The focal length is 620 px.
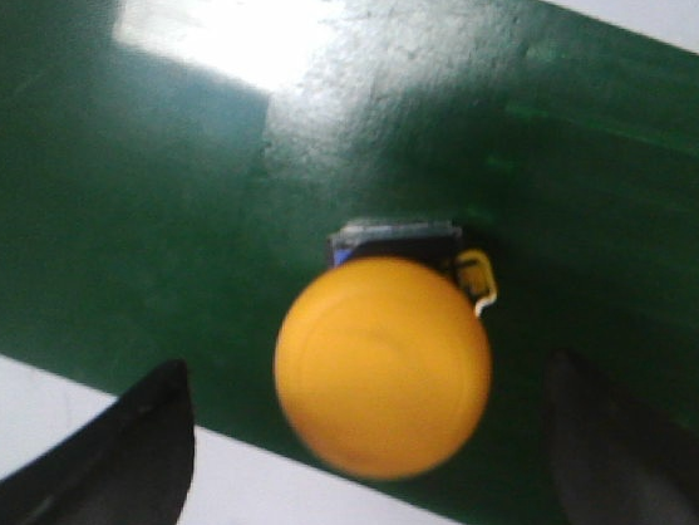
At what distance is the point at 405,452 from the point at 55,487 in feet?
0.183

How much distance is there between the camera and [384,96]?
0.171m

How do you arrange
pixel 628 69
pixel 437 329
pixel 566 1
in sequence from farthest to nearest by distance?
pixel 566 1
pixel 628 69
pixel 437 329

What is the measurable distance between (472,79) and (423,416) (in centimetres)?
10.0

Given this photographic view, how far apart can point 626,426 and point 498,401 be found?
0.101 m

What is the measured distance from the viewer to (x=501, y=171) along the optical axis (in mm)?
171

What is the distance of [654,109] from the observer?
16.4cm

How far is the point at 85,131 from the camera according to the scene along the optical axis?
0.598 feet

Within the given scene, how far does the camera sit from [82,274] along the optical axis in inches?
7.52

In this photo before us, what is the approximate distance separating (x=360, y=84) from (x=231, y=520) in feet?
0.674

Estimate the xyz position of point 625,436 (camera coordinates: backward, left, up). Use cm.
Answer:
(-8.5, -3.8, -2.4)

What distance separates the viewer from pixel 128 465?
8.9 centimetres

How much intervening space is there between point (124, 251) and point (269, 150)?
5.4 centimetres

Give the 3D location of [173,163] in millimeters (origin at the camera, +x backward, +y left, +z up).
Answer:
(-181, 51, 29)

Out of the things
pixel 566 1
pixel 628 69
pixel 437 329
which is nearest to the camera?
pixel 437 329

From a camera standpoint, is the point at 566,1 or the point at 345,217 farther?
the point at 566,1

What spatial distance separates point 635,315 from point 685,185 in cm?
3.9

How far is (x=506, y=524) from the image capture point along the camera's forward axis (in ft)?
0.631

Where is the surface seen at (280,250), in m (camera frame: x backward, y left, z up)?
(-0.183, 0.020, 0.004)

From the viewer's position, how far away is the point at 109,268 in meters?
0.190

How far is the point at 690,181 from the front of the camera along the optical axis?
16.7cm

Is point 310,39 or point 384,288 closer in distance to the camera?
point 384,288

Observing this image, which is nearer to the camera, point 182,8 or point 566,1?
point 182,8
